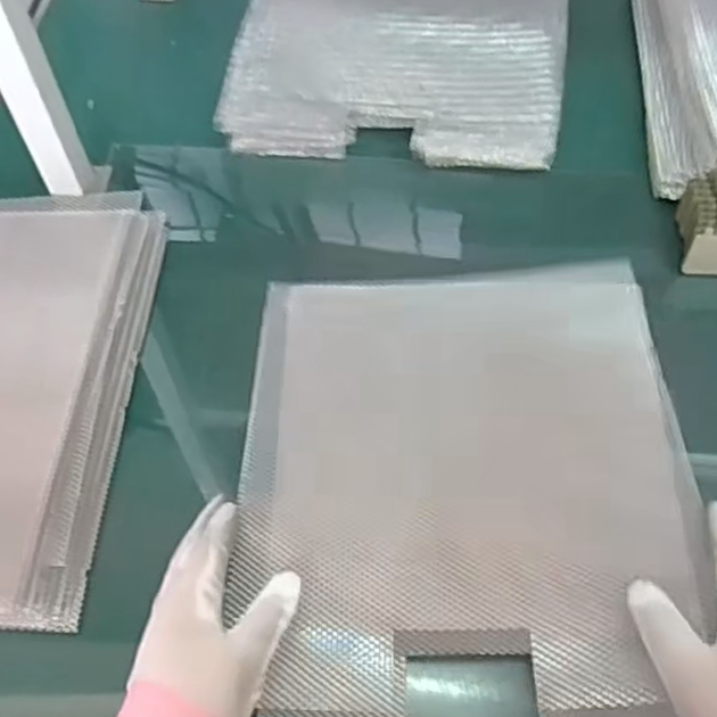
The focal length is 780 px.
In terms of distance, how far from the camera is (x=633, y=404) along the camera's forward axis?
53.4 cm

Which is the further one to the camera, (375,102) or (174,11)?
(174,11)

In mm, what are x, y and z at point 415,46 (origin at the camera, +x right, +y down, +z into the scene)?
(50, -276, 725)

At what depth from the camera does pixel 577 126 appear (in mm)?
1200

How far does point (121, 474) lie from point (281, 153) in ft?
1.58

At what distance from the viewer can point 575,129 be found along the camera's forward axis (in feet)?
3.96

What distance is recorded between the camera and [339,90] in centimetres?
69.3

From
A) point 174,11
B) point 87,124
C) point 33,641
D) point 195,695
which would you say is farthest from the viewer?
point 174,11

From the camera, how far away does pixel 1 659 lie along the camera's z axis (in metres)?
0.51

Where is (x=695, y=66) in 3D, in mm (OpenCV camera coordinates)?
(286, -246, 695)

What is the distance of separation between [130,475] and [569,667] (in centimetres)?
69.7

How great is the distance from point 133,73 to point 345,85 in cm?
23.5

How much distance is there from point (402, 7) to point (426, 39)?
0.158 feet

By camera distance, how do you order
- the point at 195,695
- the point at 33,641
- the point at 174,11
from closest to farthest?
the point at 195,695
the point at 33,641
the point at 174,11

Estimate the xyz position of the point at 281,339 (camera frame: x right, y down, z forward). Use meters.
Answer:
(-0.059, -0.013, 0.595)

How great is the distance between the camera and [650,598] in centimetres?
39.9

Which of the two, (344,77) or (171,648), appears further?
(344,77)

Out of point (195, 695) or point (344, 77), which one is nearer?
point (195, 695)

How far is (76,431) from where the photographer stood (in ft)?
1.77

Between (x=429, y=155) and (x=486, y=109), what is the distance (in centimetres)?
5.9

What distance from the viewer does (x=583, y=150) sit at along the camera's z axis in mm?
1207

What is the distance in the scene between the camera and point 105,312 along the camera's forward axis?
0.60m

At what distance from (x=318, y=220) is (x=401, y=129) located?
571 mm
